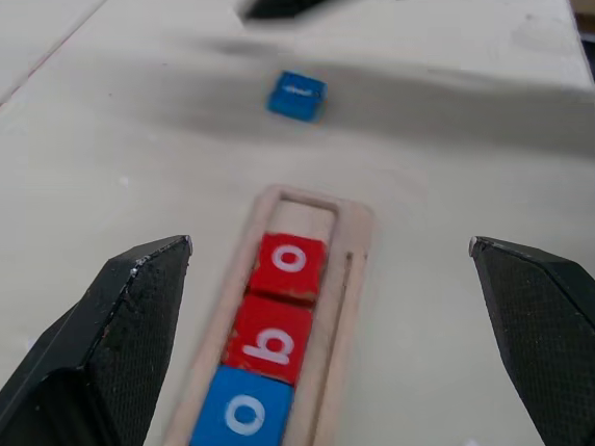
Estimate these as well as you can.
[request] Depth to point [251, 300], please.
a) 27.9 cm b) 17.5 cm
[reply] b
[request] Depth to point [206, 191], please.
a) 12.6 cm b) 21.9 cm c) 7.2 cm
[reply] b
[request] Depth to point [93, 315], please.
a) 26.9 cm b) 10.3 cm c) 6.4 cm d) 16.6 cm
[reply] c
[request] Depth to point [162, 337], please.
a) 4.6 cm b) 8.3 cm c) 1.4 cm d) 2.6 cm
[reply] b
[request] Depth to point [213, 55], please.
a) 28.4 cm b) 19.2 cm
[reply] a
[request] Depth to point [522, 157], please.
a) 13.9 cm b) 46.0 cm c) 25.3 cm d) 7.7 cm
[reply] c
